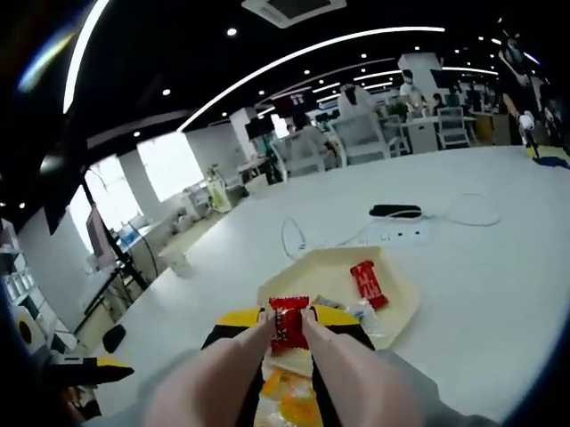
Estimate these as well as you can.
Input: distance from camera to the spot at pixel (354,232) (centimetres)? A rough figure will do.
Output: approximately 36 centimetres
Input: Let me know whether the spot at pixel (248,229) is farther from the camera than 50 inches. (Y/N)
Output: N
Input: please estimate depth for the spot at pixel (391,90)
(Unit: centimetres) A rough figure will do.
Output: approximately 429 centimetres
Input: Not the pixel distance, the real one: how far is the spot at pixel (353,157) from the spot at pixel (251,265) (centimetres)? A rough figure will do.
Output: approximately 159 centimetres
